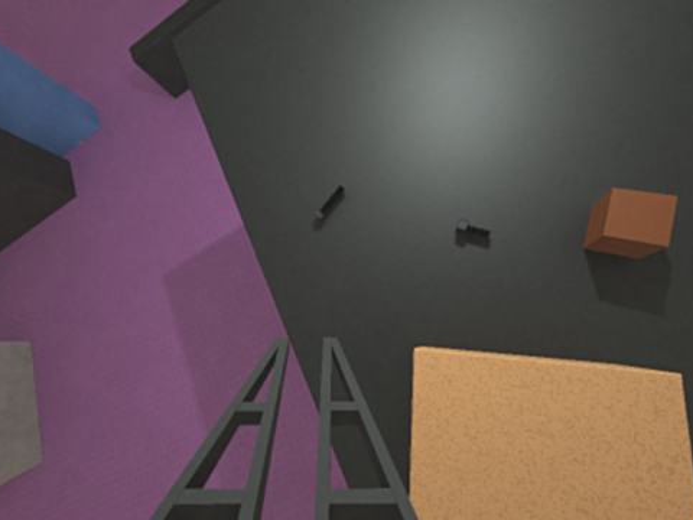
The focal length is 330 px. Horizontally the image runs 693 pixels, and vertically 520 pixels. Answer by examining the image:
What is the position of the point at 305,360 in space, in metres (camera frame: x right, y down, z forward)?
(-0.041, 0.097, 0.316)

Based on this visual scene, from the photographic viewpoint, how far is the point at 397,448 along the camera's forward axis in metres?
0.28

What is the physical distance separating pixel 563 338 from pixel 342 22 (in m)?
0.41

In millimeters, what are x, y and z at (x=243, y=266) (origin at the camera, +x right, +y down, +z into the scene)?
(-399, 26, 1238)

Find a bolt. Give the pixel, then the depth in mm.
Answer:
(329, 202), 337 mm

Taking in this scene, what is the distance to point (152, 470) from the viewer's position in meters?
1.15

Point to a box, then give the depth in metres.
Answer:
(547,439), 0.189 metres

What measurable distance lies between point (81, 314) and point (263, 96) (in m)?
1.54

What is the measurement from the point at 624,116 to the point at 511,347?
0.22 metres

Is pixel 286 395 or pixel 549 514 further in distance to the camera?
pixel 286 395

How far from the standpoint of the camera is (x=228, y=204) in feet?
4.34

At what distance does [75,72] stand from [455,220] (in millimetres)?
2506

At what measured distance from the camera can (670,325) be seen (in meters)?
0.25

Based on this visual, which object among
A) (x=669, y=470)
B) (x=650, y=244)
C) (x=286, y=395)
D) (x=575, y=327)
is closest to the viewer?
(x=669, y=470)

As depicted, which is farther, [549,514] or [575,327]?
[575,327]

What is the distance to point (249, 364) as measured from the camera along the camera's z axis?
114.1 cm

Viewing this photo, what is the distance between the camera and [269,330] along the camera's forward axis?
1150 mm

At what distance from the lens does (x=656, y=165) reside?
10.79 inches

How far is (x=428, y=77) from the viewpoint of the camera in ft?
1.14

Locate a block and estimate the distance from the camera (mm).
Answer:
[631,223], 238 mm
